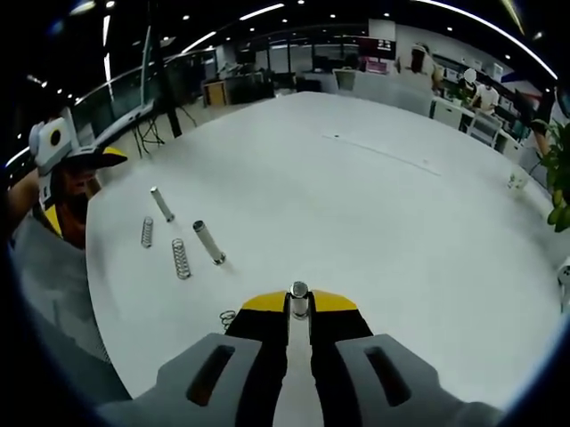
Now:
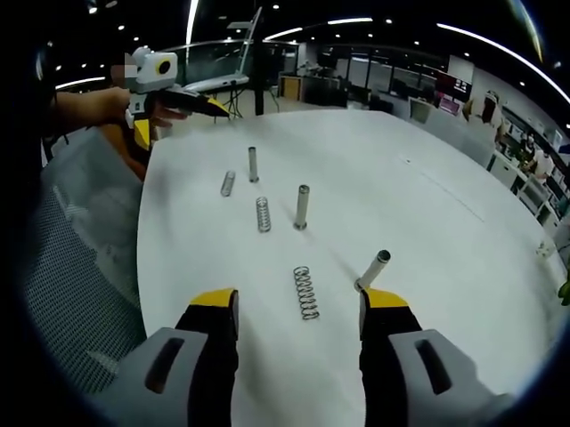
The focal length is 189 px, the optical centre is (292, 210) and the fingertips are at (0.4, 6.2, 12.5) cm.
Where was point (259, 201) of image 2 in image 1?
[175, 244]
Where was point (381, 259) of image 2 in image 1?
[296, 296]
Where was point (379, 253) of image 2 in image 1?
[294, 288]
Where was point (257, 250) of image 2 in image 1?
[182, 301]
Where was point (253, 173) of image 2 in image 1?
[166, 213]
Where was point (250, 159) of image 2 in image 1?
[157, 201]
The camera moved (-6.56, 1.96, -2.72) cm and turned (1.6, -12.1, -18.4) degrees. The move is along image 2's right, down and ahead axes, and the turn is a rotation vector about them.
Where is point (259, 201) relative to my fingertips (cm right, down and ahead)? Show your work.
Same point in image 1: (175, 244)
Lens distortion: too large to triangulate
Estimated depth ≈ 26.1 cm
Right of the camera = (x − centre x) × depth / focal length = (259 − 292) × 26.1 / 189 = -4.6 cm
Down from the camera = (y − centre y) × depth / focal length = (201 − 210) × 26.1 / 189 = -1.2 cm
From the fingertips = (right, down, depth) − fingertips = (-4.6, -1.2, 26.1) − (0.4, 6.2, 12.5) = (-5.0, -7.4, 13.6) cm
Between the fingers? no
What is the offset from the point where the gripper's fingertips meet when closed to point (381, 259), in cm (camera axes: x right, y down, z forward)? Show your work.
Same point in image 1: (296, 296)
Lens distortion: too large to triangulate
Estimated depth ≈ 13.7 cm
Right of the camera ≈ 7.2 cm
Down from the camera ≈ 4.0 cm
From the fingertips = (right, down, depth) − fingertips = (7.2, 4.0, 13.7) − (0.4, 6.2, 12.5) = (6.8, -2.2, 1.2) cm
Between the fingers? no
